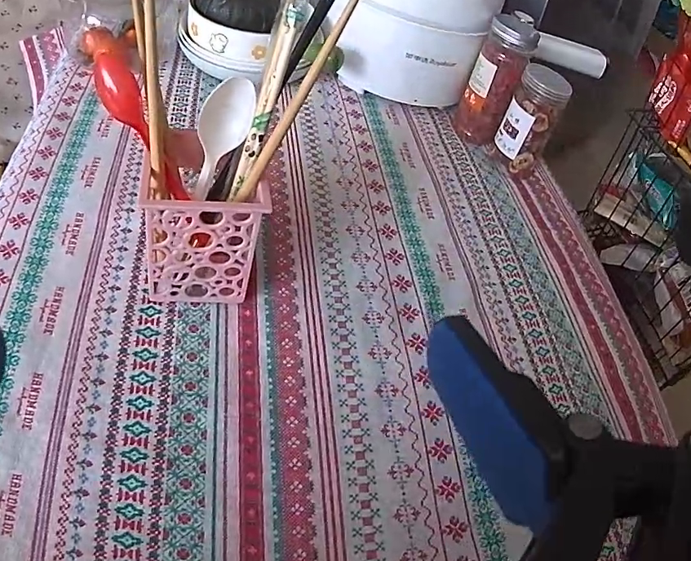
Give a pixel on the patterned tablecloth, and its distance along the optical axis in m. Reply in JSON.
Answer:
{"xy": [318, 439], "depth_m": 0.305}

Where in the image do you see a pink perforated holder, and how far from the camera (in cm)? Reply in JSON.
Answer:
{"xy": [203, 247], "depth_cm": 29.8}

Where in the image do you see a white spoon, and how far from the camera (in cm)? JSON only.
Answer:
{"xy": [225, 130], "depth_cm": 30.1}

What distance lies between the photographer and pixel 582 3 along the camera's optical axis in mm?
716

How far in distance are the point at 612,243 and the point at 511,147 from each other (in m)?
0.263

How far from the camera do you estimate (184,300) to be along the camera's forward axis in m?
0.335

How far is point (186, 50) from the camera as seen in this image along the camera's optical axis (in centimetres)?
49.1

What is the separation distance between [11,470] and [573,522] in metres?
0.281

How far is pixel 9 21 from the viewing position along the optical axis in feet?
1.566

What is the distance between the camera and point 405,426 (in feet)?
1.071

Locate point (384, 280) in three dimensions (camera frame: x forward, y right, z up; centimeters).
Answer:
(40.2, 3.1, -0.1)

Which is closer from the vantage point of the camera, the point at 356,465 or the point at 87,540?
the point at 87,540

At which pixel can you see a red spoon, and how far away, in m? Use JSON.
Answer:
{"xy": [123, 94], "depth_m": 0.243}

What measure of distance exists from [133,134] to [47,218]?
12.8 centimetres

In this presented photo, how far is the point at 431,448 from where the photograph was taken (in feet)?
1.052

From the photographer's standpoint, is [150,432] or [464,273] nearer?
[150,432]

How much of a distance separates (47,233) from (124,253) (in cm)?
6.3

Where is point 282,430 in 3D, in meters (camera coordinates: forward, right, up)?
(0.303, -0.035, -0.094)

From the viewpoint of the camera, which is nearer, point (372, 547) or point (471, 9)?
point (372, 547)

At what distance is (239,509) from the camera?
264mm

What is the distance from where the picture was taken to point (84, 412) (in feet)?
0.875
